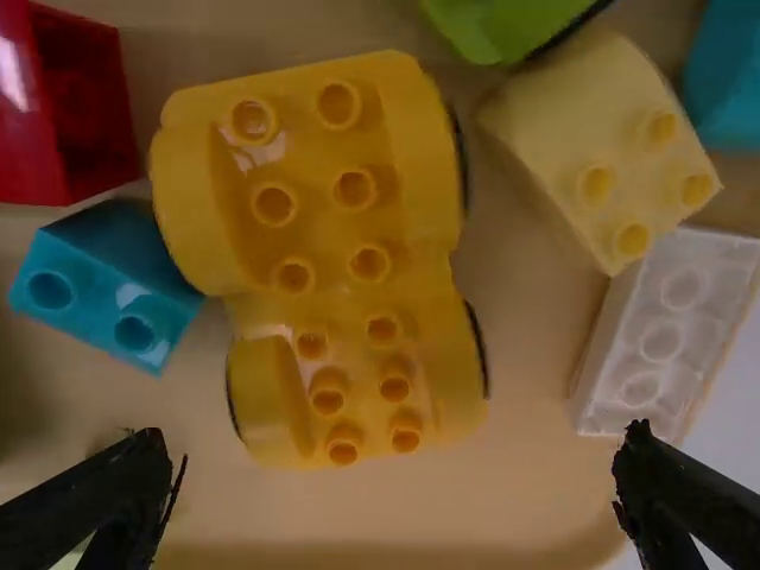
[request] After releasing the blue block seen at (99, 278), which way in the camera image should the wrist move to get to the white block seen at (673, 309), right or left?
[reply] right
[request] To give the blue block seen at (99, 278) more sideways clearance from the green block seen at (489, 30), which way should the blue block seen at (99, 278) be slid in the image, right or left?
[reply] left
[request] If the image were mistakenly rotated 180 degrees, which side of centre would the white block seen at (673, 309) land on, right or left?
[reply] left
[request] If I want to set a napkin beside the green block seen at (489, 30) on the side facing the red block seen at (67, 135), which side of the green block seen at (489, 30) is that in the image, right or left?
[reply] left
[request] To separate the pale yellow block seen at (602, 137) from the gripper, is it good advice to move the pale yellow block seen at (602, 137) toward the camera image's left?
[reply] no
